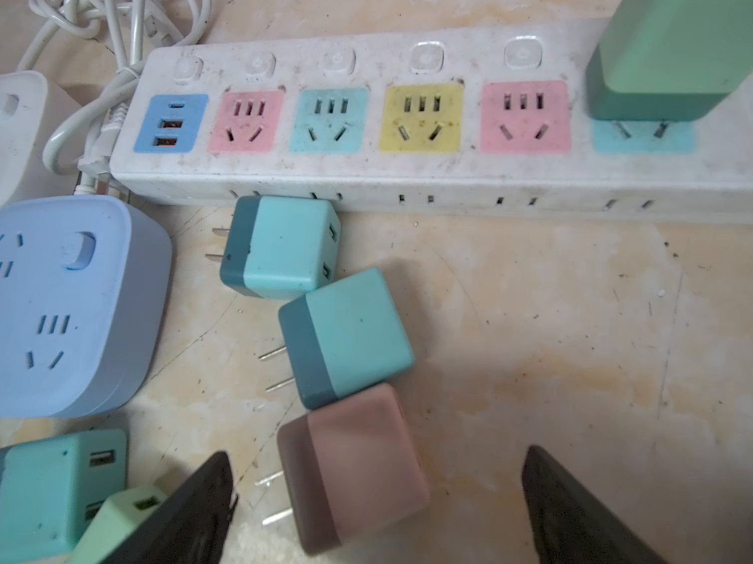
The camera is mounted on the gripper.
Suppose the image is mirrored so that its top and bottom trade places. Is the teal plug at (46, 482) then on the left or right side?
Left
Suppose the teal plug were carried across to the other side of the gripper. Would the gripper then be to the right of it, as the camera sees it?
No
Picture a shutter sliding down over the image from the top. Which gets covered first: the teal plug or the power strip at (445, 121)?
The power strip
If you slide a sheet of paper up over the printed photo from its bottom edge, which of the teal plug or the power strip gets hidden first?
The teal plug
